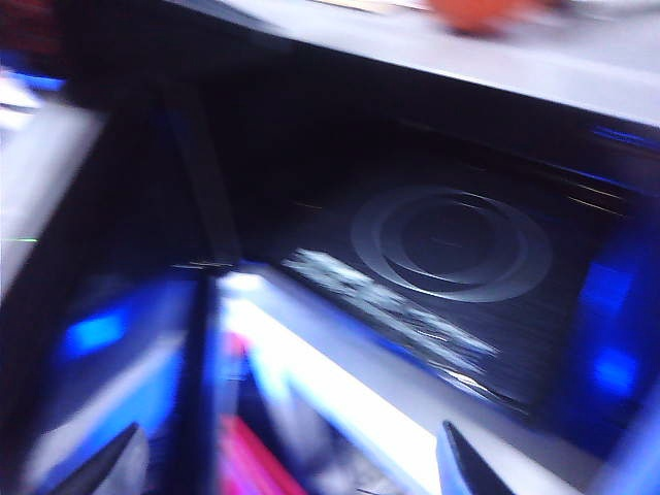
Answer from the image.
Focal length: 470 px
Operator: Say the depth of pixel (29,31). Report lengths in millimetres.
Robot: The depth is 169 mm.
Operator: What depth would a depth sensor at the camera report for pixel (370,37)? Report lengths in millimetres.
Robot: Around 241 mm.
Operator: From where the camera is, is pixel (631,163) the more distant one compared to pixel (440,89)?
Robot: No
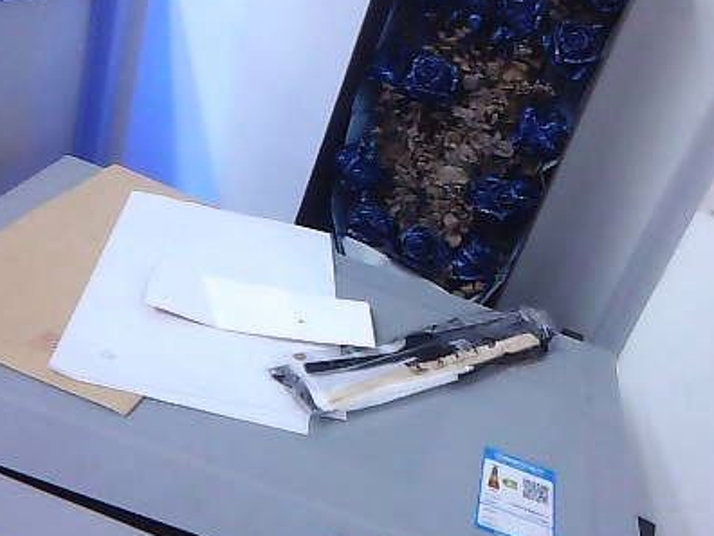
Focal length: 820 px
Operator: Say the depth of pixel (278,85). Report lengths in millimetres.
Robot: The depth is 916 mm.
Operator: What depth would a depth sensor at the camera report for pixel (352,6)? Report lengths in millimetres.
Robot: Around 852 mm.
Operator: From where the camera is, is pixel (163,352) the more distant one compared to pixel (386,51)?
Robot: No
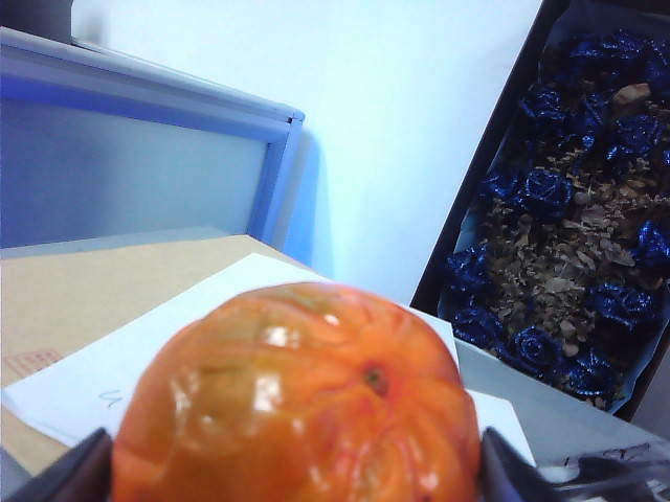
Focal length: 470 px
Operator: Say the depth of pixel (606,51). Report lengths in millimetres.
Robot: The depth is 471 mm.
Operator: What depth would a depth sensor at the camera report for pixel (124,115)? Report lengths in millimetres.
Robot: Around 445 mm.
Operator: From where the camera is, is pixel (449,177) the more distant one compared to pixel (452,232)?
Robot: Yes
